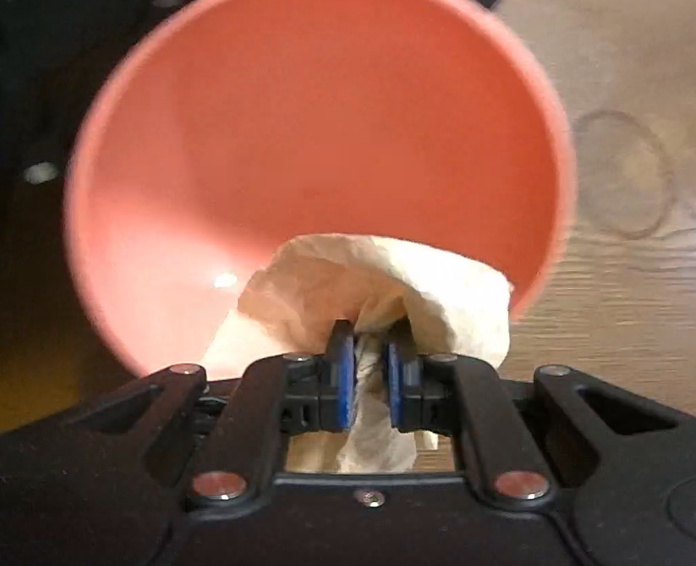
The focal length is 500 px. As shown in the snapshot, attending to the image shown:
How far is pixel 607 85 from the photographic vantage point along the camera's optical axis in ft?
0.94

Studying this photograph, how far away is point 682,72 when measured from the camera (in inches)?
11.79

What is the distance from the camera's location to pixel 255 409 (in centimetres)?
7.9

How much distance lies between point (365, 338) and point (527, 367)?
6.05 inches

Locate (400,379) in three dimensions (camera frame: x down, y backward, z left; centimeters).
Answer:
(2.0, -10.6, -1.1)

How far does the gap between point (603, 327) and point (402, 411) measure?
0.20 metres

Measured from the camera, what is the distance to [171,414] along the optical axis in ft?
0.25

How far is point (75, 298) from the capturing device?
0.24 meters

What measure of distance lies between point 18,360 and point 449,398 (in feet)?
0.76

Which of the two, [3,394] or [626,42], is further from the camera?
[626,42]

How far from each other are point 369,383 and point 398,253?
1.33 inches

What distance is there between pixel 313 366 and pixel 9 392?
21.0 cm

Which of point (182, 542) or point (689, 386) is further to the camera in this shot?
point (689, 386)

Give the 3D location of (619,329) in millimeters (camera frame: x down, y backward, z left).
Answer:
(30, -259, -151)

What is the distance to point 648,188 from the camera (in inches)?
10.89

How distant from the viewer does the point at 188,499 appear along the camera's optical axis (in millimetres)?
56

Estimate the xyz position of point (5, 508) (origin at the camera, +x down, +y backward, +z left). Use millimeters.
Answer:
(28, -46, 40)

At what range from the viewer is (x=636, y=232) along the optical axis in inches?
10.65

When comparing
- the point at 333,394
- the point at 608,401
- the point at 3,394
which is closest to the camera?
the point at 608,401

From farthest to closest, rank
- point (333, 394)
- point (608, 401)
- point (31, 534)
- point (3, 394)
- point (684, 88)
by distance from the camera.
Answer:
point (684, 88), point (3, 394), point (333, 394), point (608, 401), point (31, 534)

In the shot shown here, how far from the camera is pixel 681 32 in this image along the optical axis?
30.8cm

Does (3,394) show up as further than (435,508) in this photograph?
Yes

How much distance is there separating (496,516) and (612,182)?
0.28 m
